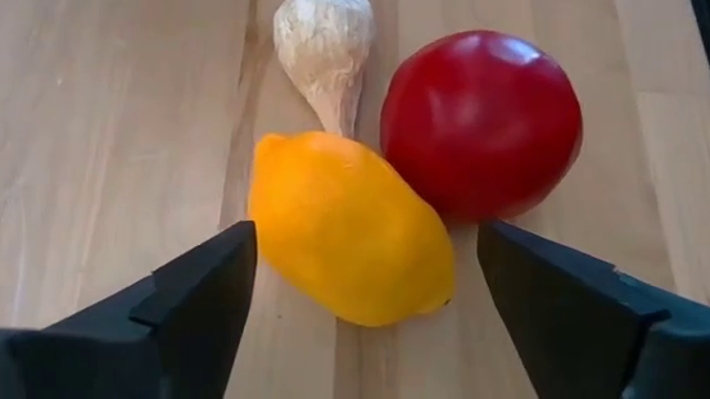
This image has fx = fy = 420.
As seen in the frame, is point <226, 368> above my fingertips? nope
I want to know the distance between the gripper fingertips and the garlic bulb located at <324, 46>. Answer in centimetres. 8.2 cm
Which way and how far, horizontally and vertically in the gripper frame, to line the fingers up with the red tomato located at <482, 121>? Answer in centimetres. right: 3.8 cm, up: 2.6 cm
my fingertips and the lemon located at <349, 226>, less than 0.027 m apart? yep
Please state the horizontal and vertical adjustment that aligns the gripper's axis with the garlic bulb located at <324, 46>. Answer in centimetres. left: 1.1 cm, up: 4.6 cm
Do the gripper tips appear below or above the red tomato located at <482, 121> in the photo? below
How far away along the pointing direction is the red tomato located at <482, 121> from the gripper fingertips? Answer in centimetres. 2.9 cm
